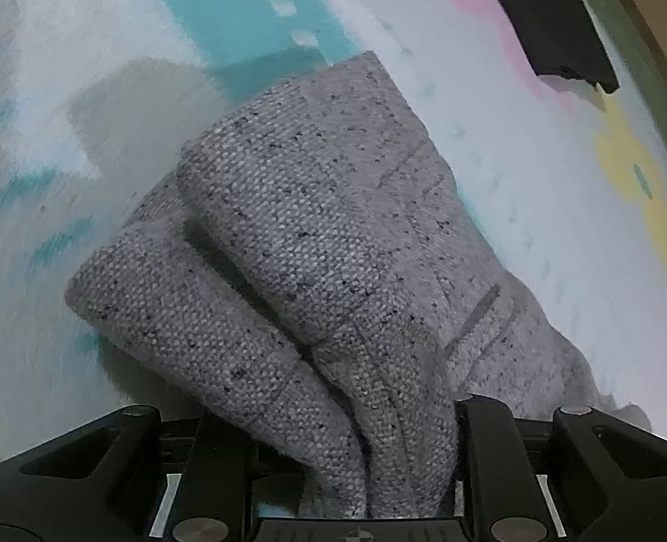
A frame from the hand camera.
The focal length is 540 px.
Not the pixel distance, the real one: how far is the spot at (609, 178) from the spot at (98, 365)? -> 47 cm
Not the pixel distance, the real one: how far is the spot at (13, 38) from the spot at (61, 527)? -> 13 cm
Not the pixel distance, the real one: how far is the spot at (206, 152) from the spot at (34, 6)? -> 10 cm
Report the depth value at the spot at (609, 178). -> 45 cm
